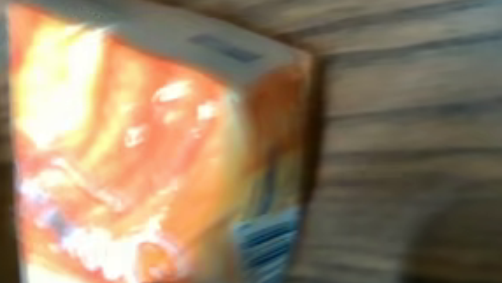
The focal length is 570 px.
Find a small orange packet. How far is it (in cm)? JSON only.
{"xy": [158, 94], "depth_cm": 8.2}
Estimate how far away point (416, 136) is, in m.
0.09
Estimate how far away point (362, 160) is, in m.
0.10
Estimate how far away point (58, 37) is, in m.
0.09
